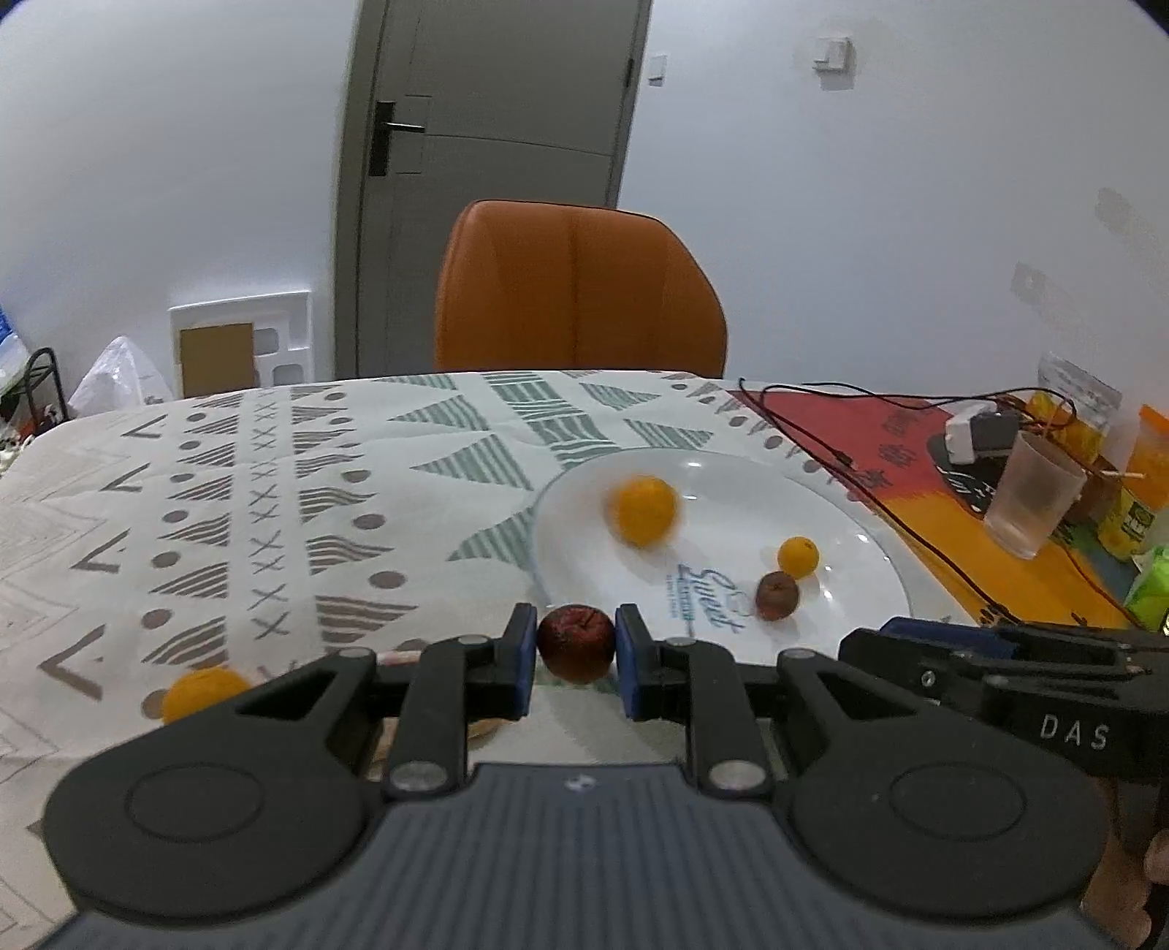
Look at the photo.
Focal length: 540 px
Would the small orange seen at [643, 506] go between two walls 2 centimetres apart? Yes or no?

No

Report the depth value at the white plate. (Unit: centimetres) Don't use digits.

Twenty-nine centimetres

